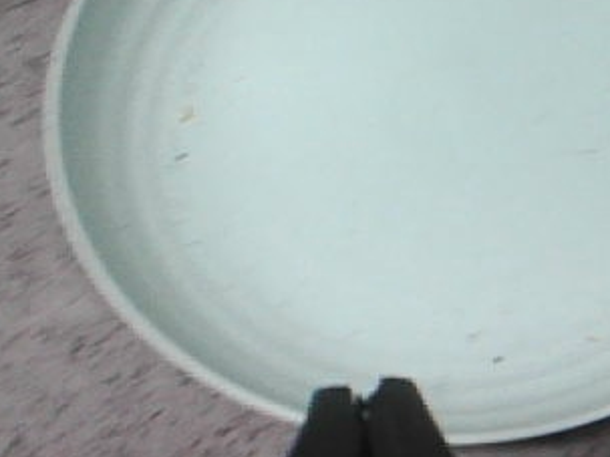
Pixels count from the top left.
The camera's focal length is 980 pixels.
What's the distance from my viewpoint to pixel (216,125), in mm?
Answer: roughly 277 millimeters
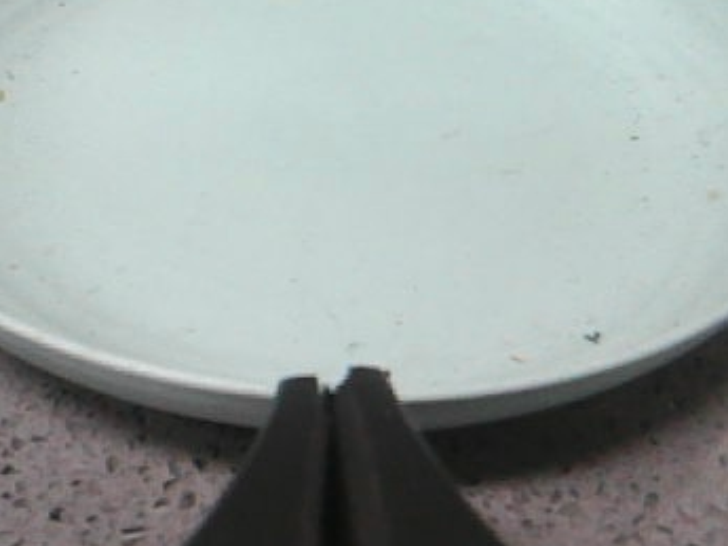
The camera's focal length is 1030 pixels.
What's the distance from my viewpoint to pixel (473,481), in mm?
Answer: roughly 167 millimeters
